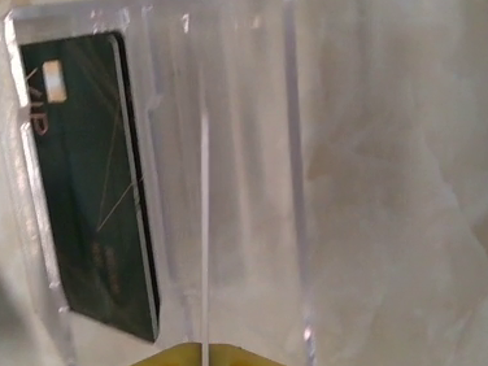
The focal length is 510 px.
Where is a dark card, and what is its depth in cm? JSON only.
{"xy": [75, 75], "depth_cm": 13.5}
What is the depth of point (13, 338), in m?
0.188
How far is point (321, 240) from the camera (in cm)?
19.8
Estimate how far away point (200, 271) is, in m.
0.190
